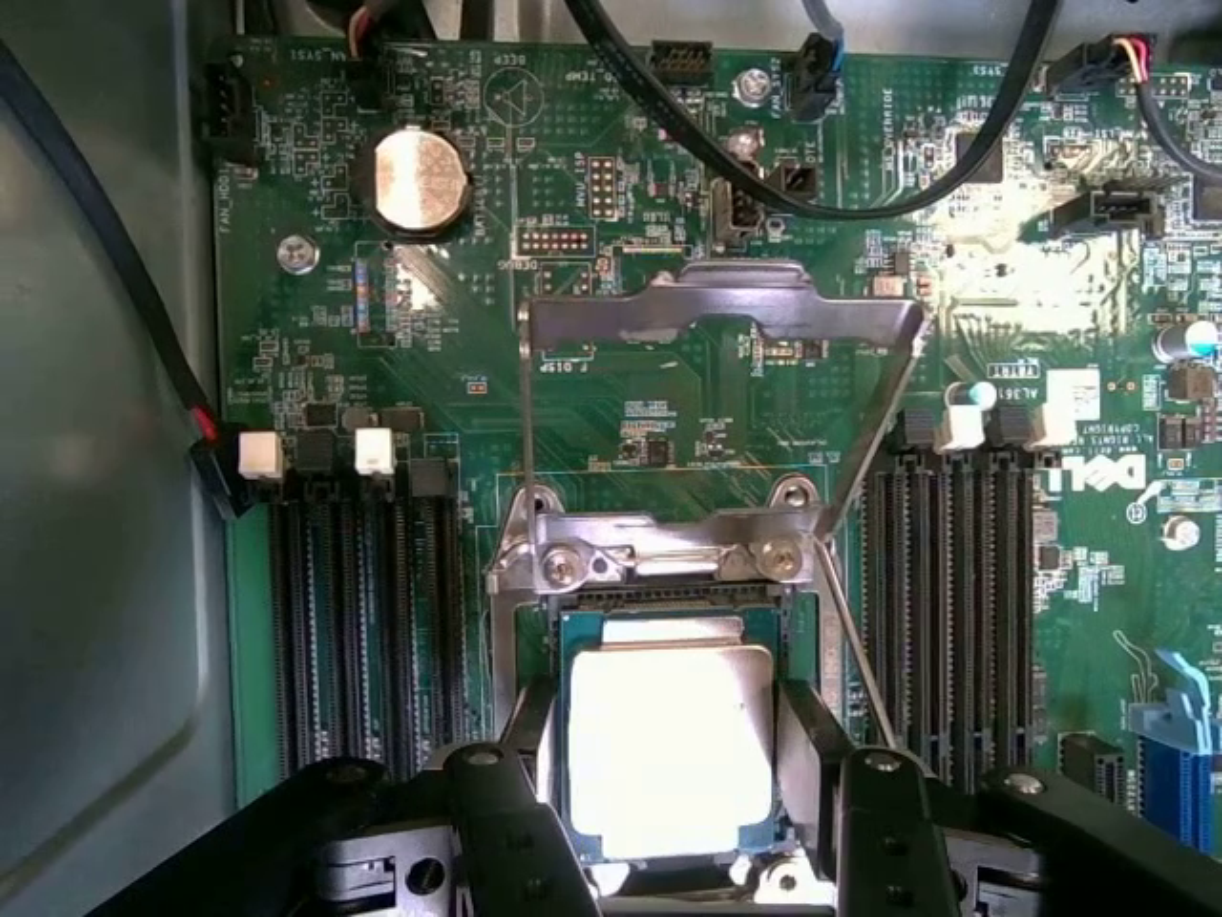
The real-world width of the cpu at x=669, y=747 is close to 3.9 centimetres.
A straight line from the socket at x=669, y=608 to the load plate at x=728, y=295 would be 7.0 centimetres long.
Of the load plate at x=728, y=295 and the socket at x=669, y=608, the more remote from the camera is the socket.
